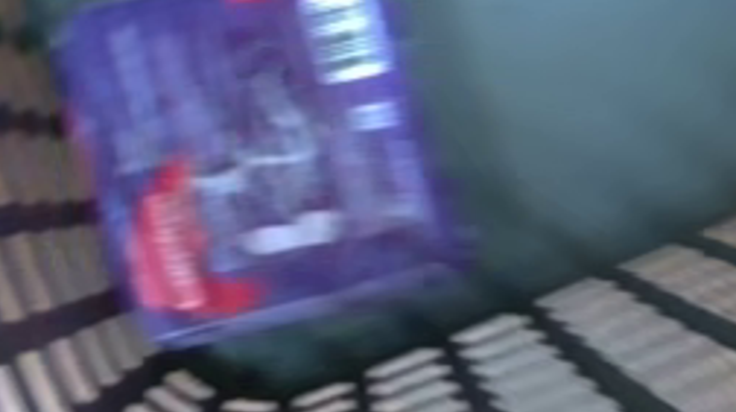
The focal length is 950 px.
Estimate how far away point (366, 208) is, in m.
0.33
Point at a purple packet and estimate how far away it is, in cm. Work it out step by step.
Position in the image: (232, 65)
Endpoints: (97, 186), (411, 105)
Size in pixels = sqrt((411 - 97)^2 + (186 - 105)^2) = 324 px
Actual size: about 11.2 cm
Distance from the camera = focal length * actual size / size in pixels = 950 * 11.2 / 324 = 32.8 cm
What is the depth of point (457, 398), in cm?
30.0
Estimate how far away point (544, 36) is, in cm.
39.0
